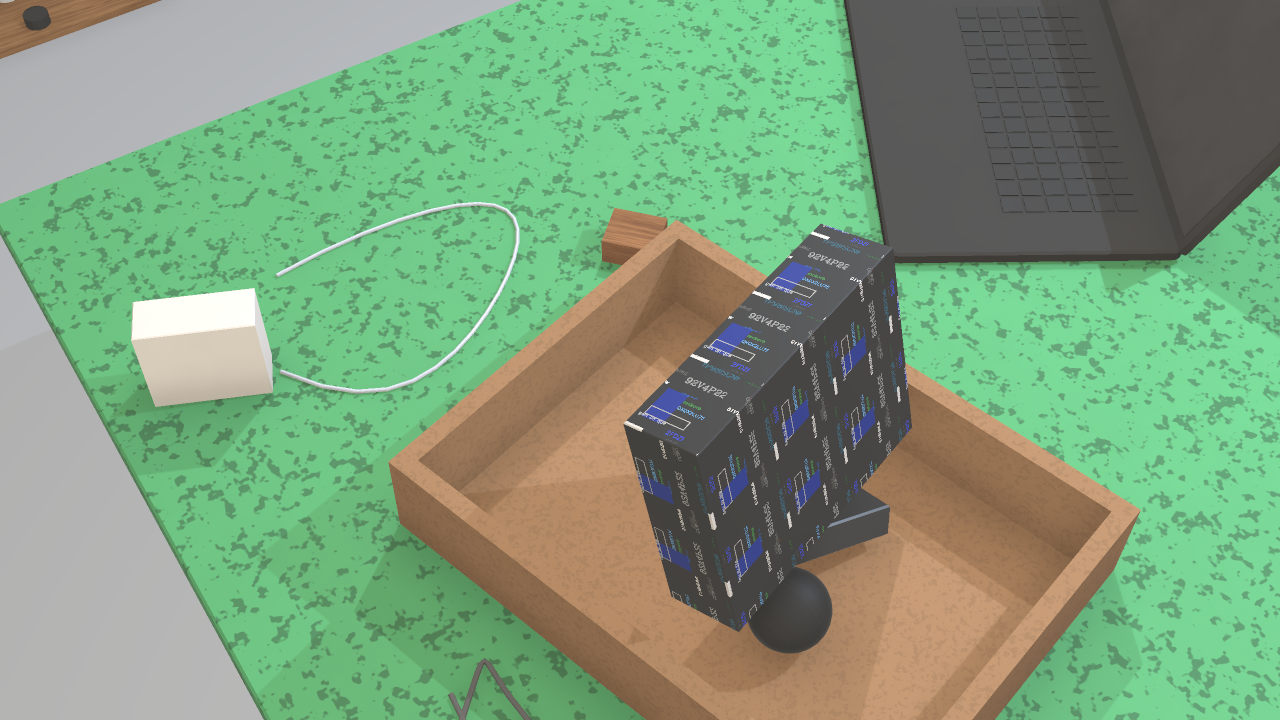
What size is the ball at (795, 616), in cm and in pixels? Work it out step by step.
Real span ≈ 5.4 cm
Opposite edges: (769, 648), (823, 584)
Apparent span = √((823 - 769)² + (648 - 584)²) = 84 px
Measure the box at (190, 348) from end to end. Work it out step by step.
Real span ≈ 9.2 cm
Opposite edges: (137, 355), (267, 339)
Apparent span = √((267 - 137)² + (355 - 339)²) = 131 px
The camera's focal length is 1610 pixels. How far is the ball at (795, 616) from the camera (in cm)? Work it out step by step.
Distance = focal length · real span / apparent span = 1610 · 5.4 / 84 = 103.5 cm
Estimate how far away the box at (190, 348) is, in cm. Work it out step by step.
Distance = focal length · real span / apparent span = 1610 · 9.2 / 131 = 113.1 cm
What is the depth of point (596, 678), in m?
1.062
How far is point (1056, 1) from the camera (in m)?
1.495
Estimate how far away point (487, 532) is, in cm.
104.7
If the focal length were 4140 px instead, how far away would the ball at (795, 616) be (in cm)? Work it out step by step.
Distance = focal length · real span / apparent span = 4140 · 5.4 / 84 = 266.1 cm
